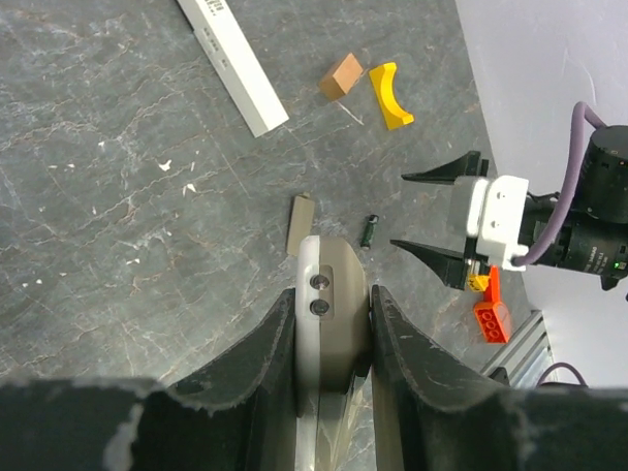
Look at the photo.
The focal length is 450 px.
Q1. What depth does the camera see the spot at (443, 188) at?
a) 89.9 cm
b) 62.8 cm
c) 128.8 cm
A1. b

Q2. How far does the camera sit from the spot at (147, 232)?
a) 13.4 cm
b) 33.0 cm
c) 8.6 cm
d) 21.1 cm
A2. b

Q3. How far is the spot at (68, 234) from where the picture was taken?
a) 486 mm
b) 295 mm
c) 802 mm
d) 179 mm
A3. b

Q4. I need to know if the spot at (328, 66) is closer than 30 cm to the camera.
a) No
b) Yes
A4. a

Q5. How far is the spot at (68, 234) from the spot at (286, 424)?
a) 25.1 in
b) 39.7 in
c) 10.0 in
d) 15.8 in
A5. c

